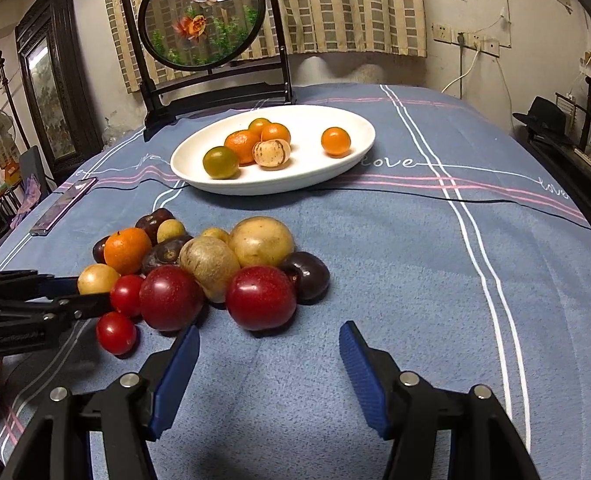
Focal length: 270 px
the spot at 463,434 z distance from camera (inches): 2.0
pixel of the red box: Not found.
the spot at 151,120 / the spot at 382,327 distance (inches): 25.8
